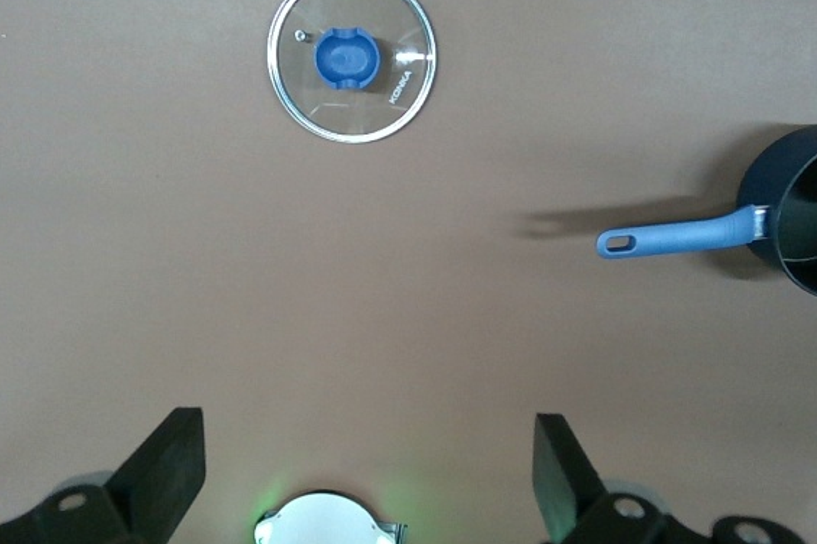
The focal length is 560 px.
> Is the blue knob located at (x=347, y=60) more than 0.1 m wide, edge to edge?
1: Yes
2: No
2
